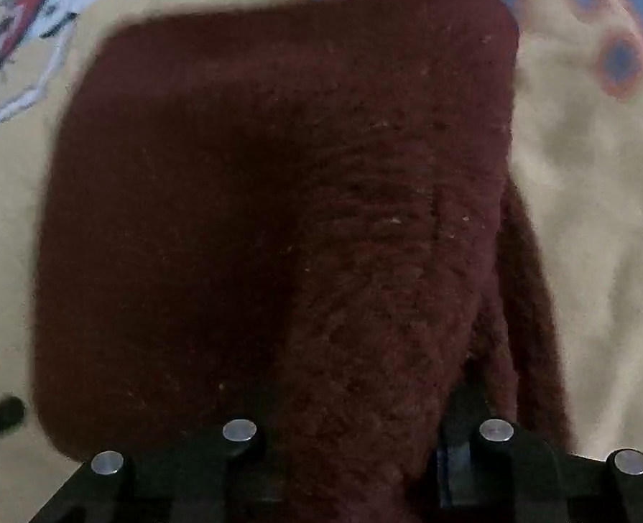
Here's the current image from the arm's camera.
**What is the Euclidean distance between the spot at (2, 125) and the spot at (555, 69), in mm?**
around 564 millimetres

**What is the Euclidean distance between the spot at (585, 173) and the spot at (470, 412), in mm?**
around 164 millimetres

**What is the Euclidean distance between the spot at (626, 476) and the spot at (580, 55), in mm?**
around 229 millimetres

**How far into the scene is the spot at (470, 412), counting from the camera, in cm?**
around 8.2 centimetres

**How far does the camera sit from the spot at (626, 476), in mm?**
around 57 millimetres

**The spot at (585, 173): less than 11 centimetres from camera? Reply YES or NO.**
NO

